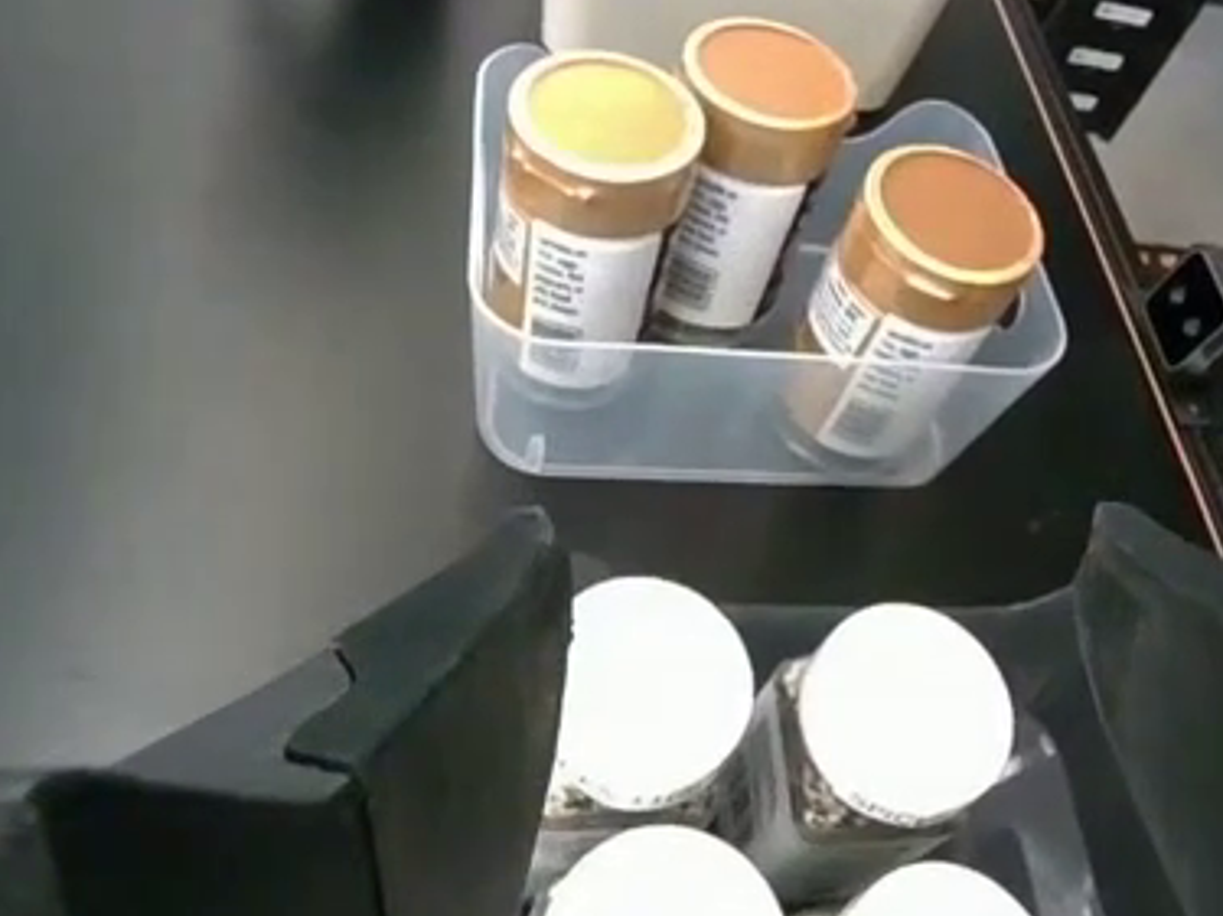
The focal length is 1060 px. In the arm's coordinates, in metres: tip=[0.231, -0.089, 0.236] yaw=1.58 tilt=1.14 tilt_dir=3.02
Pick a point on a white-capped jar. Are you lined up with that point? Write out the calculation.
White-capped jar: at (878, 741)
Where the gripper would land if lowered straight down: (618, 910)
Error right in the picture ≈ 0.052 m
Error up in the picture ≈ 0.038 m
Picture right, in the arm's axes = (cos(yaw), sin(yaw)) = (cos(1.58), sin(1.58)) = (-0.009, 1.000)
Picture up, in the arm's axes = (-sin(yaw), cos(yaw)) = (-1.000, -0.009)
Move = error right * picture right + error up * picture up = 0.052 * (-0.009, 1.000) + 0.038 * (-1.000, -0.009) = (-0.038, 0.052) m
Target = tip + move = (0.231, -0.089) + (-0.038, 0.052) = (0.193, -0.037) m
Distance to move = sqrt((-0.038)^2 + 0.052^2) = 0.064 m
Lined up (within 0.02 m)? 0.064 >= 0.02, so no
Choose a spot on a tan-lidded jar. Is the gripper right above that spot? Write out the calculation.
Tan-lidded jar: at (608, 125)
Where the gripper would land if lowered straight down: (618, 910)
Error right in the picture ≈ -0.023 m
Error up in the picture ≈ 0.207 m
Picture right, in the arm's axes = (cos(yaw), sin(yaw)) = (cos(1.58), sin(1.58)) = (-0.009, 1.000)
Picture up, in the arm's axes = (-sin(yaw), cos(yaw)) = (-1.000, -0.009)
Move = error right * picture right + error up * picture up = -0.023 * (-0.009, 1.000) + 0.207 * (-1.000, -0.009) = (-0.207, -0.025) m
Target = tip + move = (0.231, -0.089) + (-0.207, -0.025) = (0.024, -0.114) m
Distance to move = sqrt((-0.207)^2 + (-0.025)^2) = 0.209 m
Lined up (within 0.02 m)? 0.209 >= 0.02, so no
